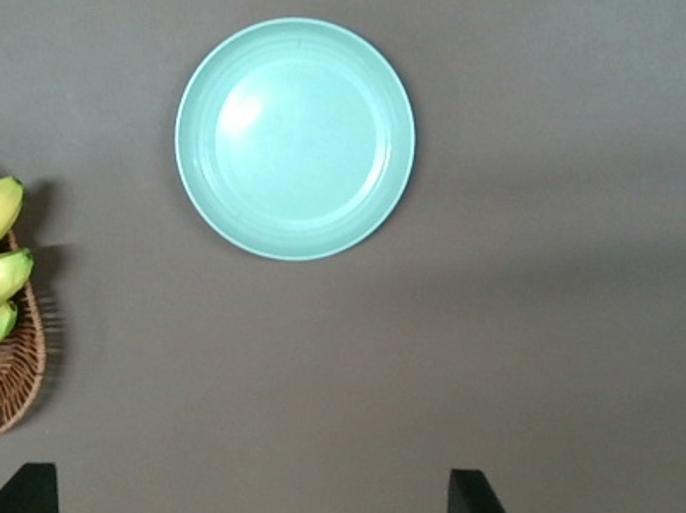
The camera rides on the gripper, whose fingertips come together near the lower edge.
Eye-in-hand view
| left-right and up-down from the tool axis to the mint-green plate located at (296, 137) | 0.4 in to the right and 5.1 in up |
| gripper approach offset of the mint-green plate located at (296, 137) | 16.4 in |
